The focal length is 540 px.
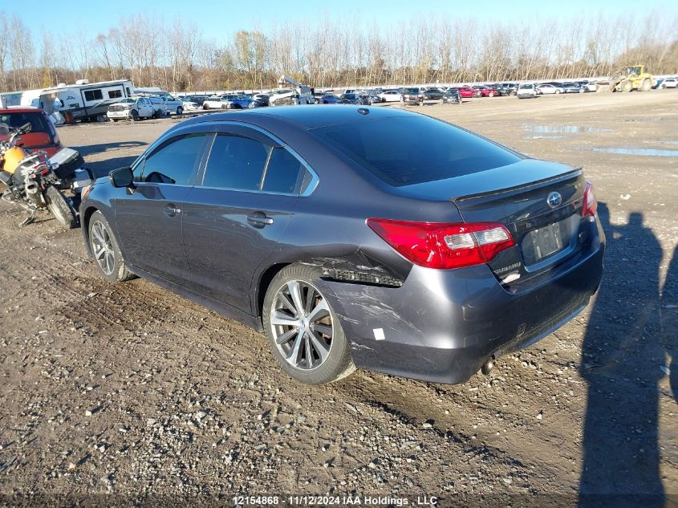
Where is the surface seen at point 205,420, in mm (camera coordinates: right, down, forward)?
(-762, 944, 3092)

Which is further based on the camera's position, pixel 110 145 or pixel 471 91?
pixel 471 91

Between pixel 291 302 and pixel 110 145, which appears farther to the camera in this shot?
pixel 110 145

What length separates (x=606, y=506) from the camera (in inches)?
90.7

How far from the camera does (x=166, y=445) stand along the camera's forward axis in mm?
2891

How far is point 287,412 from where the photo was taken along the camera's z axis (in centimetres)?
313

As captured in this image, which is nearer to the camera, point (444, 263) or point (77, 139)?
point (444, 263)

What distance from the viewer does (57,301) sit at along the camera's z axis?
5.02 metres

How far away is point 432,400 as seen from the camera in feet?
10.4

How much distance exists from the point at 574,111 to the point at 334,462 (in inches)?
1256

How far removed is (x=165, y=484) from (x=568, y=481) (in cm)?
188

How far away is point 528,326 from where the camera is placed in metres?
2.88

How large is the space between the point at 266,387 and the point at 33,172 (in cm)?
626

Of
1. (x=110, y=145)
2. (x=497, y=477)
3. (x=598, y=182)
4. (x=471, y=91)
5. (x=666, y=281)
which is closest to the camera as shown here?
(x=497, y=477)

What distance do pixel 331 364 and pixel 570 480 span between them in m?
1.32

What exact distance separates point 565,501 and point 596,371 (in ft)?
4.01

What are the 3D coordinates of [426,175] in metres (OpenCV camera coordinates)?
(0.50, -0.45, 3.14)

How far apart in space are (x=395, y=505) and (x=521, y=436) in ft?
2.70

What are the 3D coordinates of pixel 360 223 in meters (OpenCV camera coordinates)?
(0.11, -0.16, 2.81)

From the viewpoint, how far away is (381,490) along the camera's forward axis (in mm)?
2492

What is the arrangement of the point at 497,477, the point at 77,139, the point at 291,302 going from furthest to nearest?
the point at 77,139
the point at 291,302
the point at 497,477

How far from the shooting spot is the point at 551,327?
3.08 meters

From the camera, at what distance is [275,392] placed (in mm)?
3348
